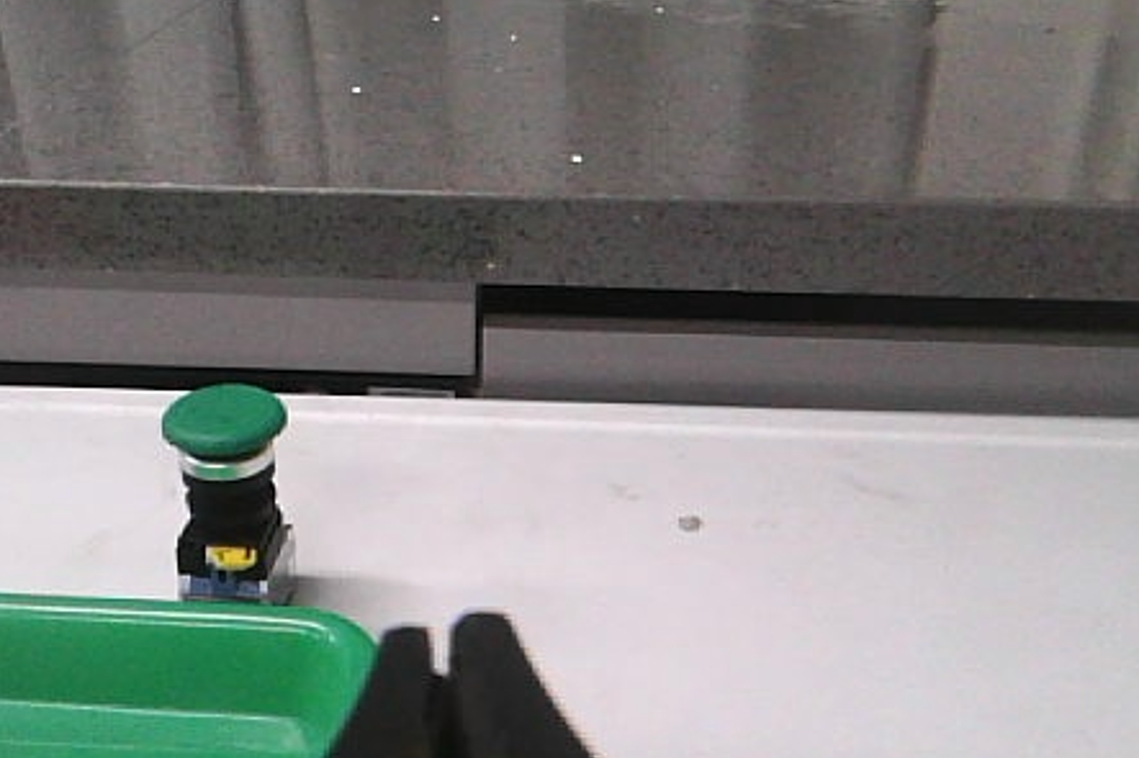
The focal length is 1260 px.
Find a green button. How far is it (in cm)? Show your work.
Position in the image: (227, 420)
Edges: (163, 421), (284, 421)
Apparent size = 284 − 163 = 121 px
Real size ≈ 3.6 cm
Depth = focal length × real size / apparent size = 1260 × 3.6 / 121 = 37.5 cm
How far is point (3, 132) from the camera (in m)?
0.589
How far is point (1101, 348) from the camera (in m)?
0.532
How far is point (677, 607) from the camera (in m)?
0.426
